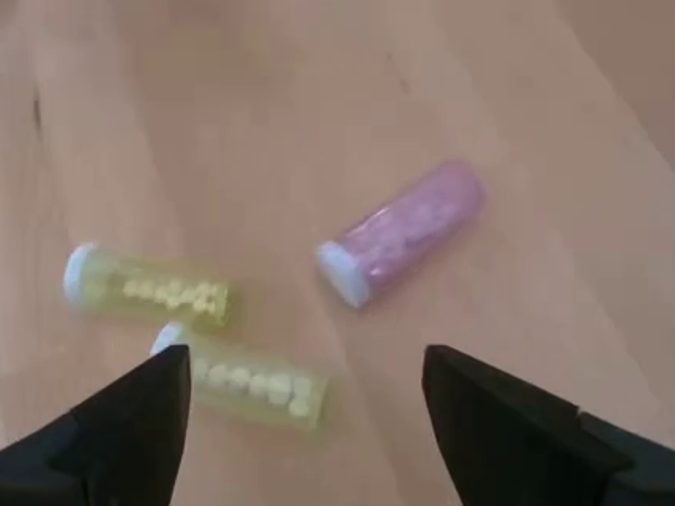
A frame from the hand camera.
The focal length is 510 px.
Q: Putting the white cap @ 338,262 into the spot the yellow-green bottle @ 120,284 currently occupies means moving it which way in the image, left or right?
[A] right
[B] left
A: [B] left
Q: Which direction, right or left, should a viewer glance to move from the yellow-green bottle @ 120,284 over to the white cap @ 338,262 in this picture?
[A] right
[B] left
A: [A] right
